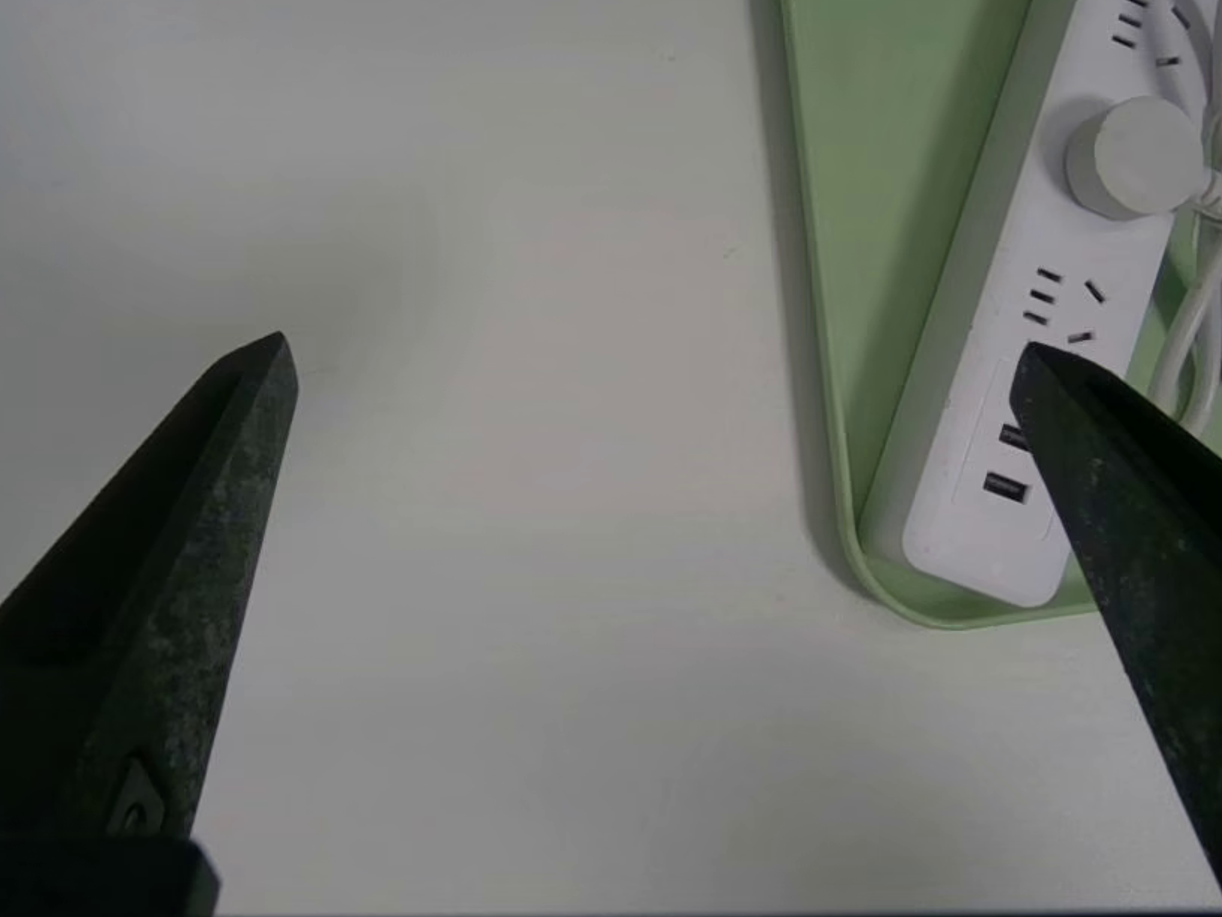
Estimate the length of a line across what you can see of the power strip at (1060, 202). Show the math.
Real size ≈ 5.6 cm
Edge pixels: (973, 175), (1169, 237)
Apparent size = sqrt((1169 - 973)^2 + (237 - 175)^2) = 206 px
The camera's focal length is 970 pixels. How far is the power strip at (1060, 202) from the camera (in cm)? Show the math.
Distance from the camera = focal length * real size / apparent size = 970 * 5.6 / 206 = 26.4 cm
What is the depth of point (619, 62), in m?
0.292
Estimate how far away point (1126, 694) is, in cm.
29.9
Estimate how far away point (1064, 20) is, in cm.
27.5
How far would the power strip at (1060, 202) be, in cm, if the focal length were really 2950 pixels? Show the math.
Distance from the camera = focal length * real size / apparent size = 2950 * 5.6 / 206 = 80.2 cm
